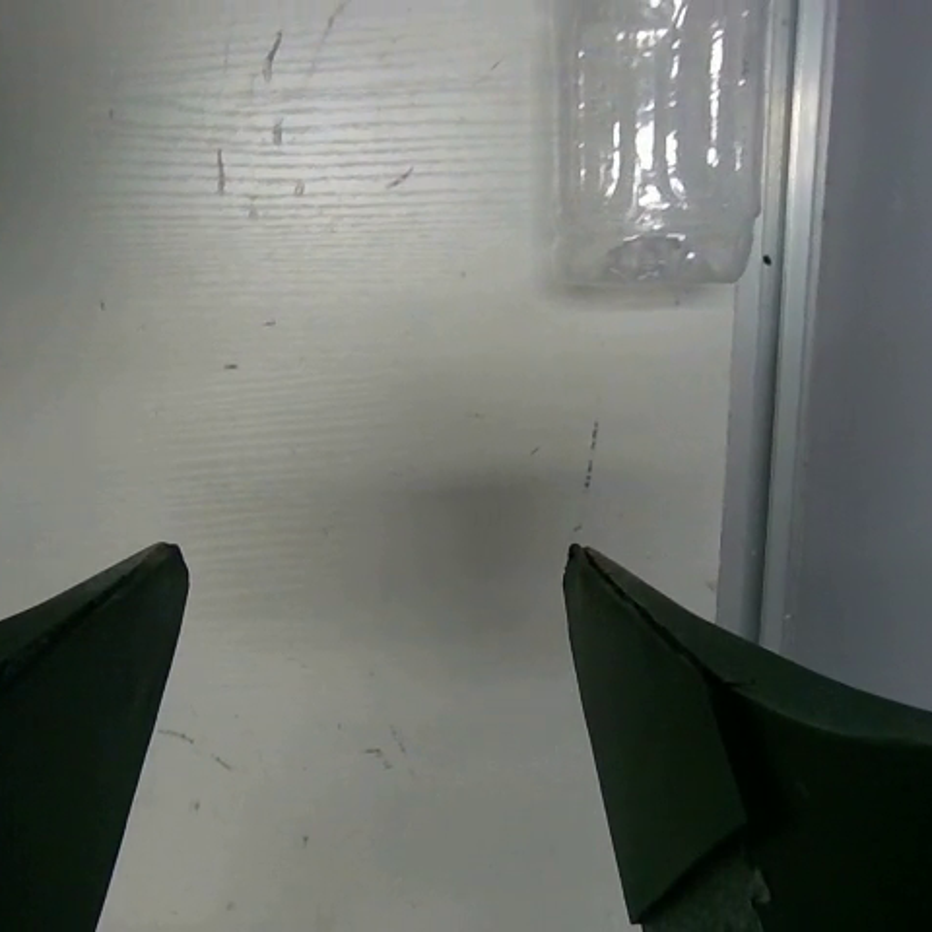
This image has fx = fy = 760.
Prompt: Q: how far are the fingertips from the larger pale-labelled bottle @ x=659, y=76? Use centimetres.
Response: 20.9

